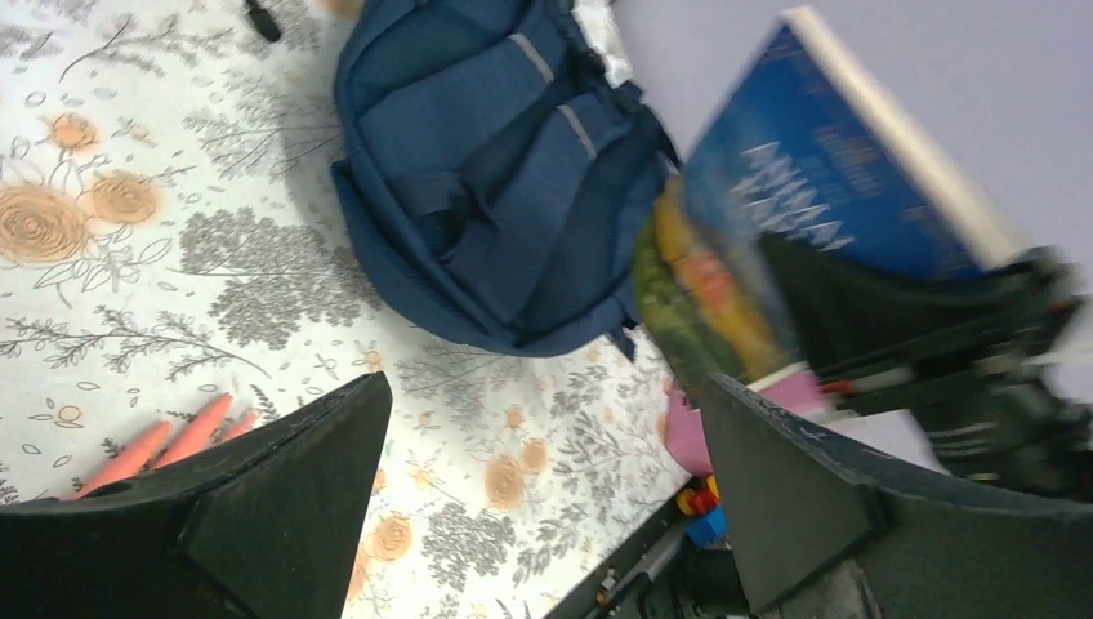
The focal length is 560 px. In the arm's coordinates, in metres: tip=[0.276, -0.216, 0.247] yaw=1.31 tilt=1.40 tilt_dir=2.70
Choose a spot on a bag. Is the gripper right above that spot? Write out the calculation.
Bag: pixel (503, 170)
Spot straight below the gripper: (222, 479)
Error right in the image: about 0.121 m
Error up in the image: about 0.240 m
Image right, in the arm's axes = (cos(yaw), sin(yaw)) = (cos(1.31), sin(1.31)) = (0.258, 0.966)
Image up, in the arm's axes = (-sin(yaw), cos(yaw)) = (-0.966, 0.258)
Move = error right * image right + error up * image up = 0.121 * (0.258, 0.966) + 0.240 * (-0.966, 0.258) = (-0.201, 0.179) m
Target = tip + move = (0.276, -0.216) + (-0.201, 0.179) = (0.075, -0.037) m
Length of the move = sqrt((-0.201)^2 + 0.179^2) = 0.269 m
Lined up (within 0.02 m)? 0.269 >= 0.02, so no
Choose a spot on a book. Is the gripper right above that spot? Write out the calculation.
Book: pixel (813, 167)
Spot straight below the gripper: (222, 479)
Error right in the image: about 0.136 m
Error up in the image: about 0.131 m
Image right, in the arm's axes = (cos(yaw), sin(yaw)) = (cos(1.31), sin(1.31)) = (0.258, 0.966)
Image up, in the arm's axes = (-sin(yaw), cos(yaw)) = (-0.966, 0.258)
Move = error right * image right + error up * image up = 0.136 * (0.258, 0.966) + 0.131 * (-0.966, 0.258) = (-0.091, 0.165) m
Target = tip + move = (0.276, -0.216) + (-0.091, 0.165) = (0.185, -0.051) m
Length of the move = sqrt((-0.091)^2 + 0.165^2) = 0.188 m
Lined up (within 0.02 m)? 0.188 >= 0.02, so no
